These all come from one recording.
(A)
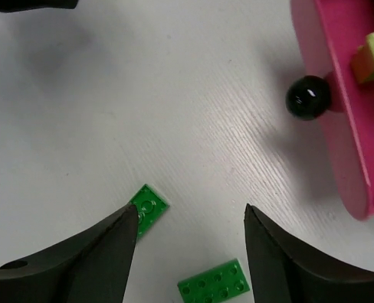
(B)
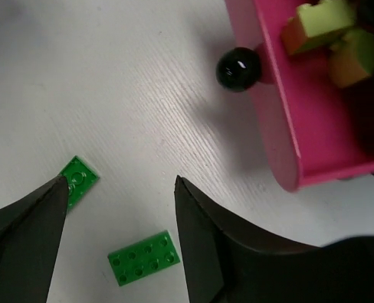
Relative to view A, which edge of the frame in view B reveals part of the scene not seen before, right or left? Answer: right
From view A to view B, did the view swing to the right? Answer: yes
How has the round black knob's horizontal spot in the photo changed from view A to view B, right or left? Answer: left
